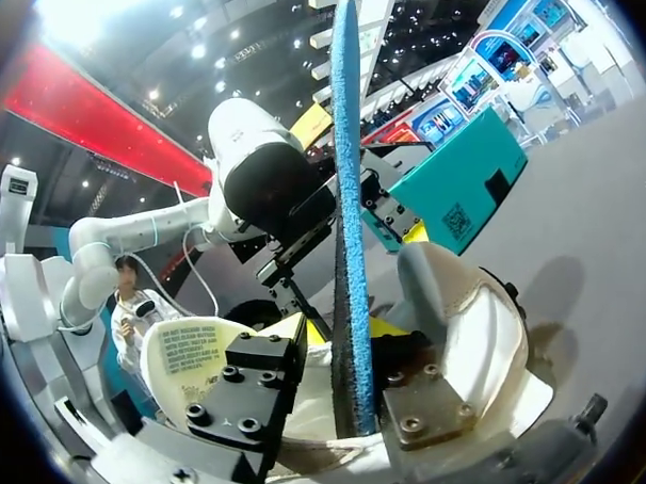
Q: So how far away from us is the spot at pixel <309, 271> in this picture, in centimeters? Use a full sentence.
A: Measured from the camera, the spot at pixel <309, 271> is 258.7 cm away.
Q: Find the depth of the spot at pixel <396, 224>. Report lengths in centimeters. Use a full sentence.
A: From where the picture was taken, the spot at pixel <396, 224> is about 15.4 cm away.
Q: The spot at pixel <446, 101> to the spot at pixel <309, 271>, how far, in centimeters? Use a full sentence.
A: From the spot at pixel <446, 101> to the spot at pixel <309, 271> it is 749.3 cm.
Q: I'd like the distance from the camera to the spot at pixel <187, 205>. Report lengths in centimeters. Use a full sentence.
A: The spot at pixel <187, 205> has a depth from the camera of 58.7 cm.
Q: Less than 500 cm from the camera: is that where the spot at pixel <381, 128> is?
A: No.
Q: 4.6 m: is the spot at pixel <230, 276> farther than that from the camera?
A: No.
